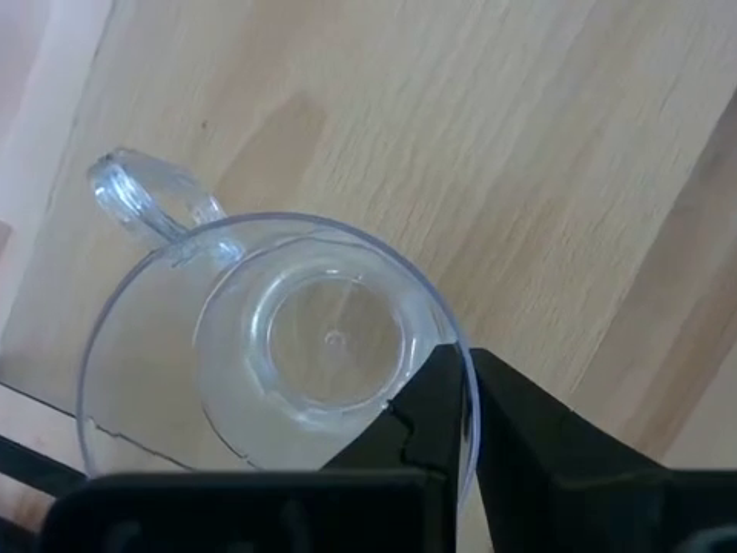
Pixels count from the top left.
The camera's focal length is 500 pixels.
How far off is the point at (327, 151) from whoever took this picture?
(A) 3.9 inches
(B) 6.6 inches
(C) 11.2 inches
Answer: B
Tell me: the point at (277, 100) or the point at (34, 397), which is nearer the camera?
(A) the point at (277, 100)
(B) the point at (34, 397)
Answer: A
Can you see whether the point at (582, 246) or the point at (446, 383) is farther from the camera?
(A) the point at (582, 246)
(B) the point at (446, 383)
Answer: A
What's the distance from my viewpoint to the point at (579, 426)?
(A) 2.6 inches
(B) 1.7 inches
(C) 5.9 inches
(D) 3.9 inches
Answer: A
